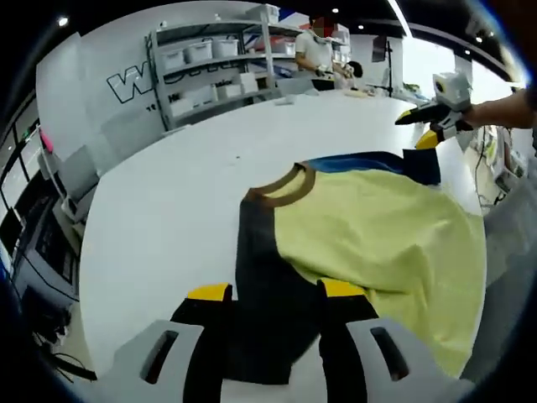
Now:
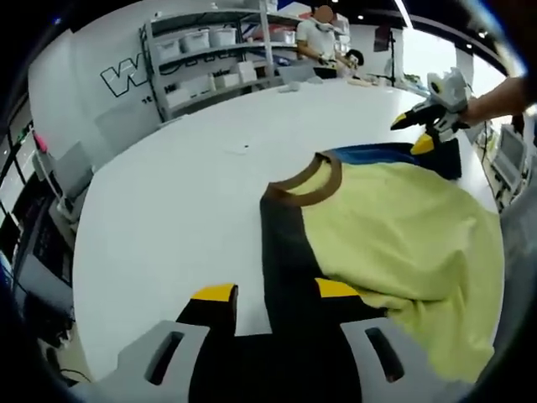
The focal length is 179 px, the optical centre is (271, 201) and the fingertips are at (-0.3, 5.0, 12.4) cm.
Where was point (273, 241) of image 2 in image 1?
[247, 238]
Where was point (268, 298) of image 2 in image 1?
[240, 288]
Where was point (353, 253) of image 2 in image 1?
[312, 245]
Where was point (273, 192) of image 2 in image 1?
[252, 196]
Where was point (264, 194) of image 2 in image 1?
[244, 197]
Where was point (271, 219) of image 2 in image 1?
[247, 219]
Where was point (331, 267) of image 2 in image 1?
[292, 258]
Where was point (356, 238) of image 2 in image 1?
[317, 233]
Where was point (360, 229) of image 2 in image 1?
[322, 226]
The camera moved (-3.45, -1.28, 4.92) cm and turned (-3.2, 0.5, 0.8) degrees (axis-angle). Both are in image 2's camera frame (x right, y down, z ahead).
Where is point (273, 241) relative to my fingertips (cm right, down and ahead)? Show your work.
In image 1: (247, 238)
Lens distortion: small
With the camera's turn undone = (247, 238) rotated by (3.2, -0.5, -0.8) degrees = (246, 228)
Shift in x = 246 - 273 = -27 px
Pixels from centre = 246 - 271 = -25 px
Depth = (focal length * move right - pixels from centre * move ahead) / shift = (179 * (-3.45) - (-25) * 4.92) / (-27) = (-617.55 - (-123)) / (-27) = -494.55 / (-27) = 18.3 cm
Right of the camera = (x - centre x) * depth / focal length = (273 - 271) * 18.3 / 179 = 0.2 cm
Down from the camera = (y - centre y) * depth / focal length = (241 - 201) * 18.3 / 179 = 4.1 cm
From the fingertips = (right, down, depth) - fingertips = (0.2, 4.1, 18.3) - (-0.3, 5.0, 12.4) = (0.5, -0.9, 5.9) cm
Between the fingers? no
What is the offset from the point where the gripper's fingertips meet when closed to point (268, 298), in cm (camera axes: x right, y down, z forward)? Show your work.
In image 1: (240, 288)
Lens distortion: too large to triangulate
Estimated depth ≈ 14.0 cm
Right of the camera ≈ -0.3 cm
Down from the camera ≈ 8.5 cm
From the fingertips = (right, down, depth) - fingertips = (-0.3, 8.5, 14.0) - (-0.3, 5.0, 12.4) = (0.0, 3.5, 1.6) cm
Between the fingers? no
